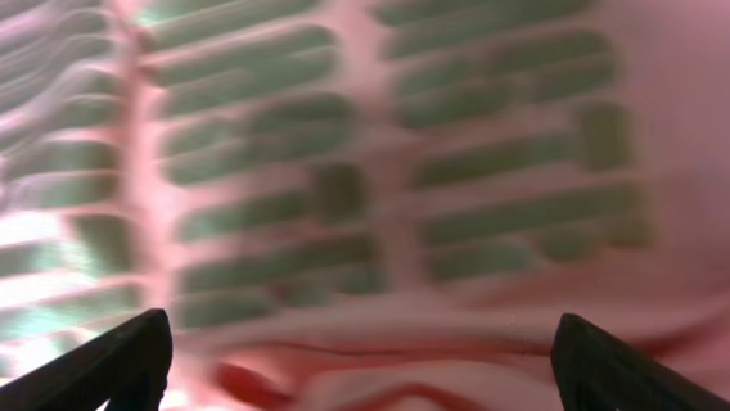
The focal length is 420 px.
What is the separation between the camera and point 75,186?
13.0 cm

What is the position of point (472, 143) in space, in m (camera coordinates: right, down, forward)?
(0.030, -0.018, 0.118)

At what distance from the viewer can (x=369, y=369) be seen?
118mm

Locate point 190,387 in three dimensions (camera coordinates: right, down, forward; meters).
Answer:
(-0.051, 0.053, 0.122)

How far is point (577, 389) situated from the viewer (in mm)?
87

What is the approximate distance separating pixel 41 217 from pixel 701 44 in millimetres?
198

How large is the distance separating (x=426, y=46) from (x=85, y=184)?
114 millimetres

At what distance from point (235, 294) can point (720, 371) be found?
5.16 inches

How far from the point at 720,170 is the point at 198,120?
0.489 ft

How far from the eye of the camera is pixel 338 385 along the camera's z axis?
4.66 inches

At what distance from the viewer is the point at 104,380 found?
7.2 cm

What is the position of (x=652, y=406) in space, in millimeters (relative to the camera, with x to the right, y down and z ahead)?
(45, 31, 66)

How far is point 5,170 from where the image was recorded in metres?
0.14

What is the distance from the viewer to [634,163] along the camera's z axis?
0.370 feet

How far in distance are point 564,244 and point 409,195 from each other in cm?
4.4

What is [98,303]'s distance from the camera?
12.3 centimetres

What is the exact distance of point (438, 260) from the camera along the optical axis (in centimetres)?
11.8
